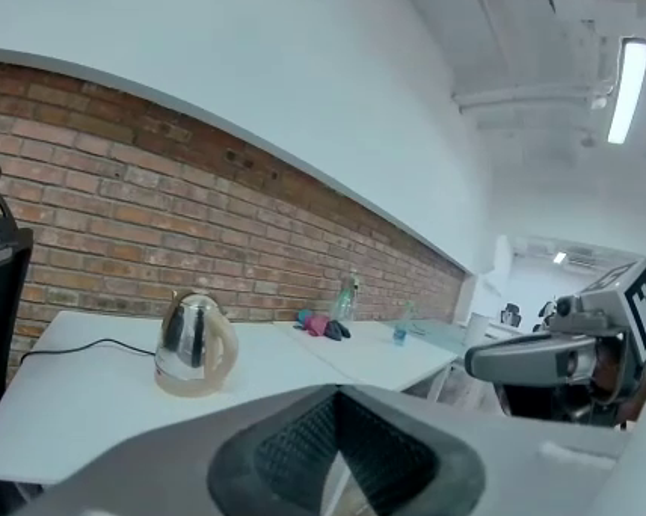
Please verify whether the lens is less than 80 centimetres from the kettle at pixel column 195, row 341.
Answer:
Yes.
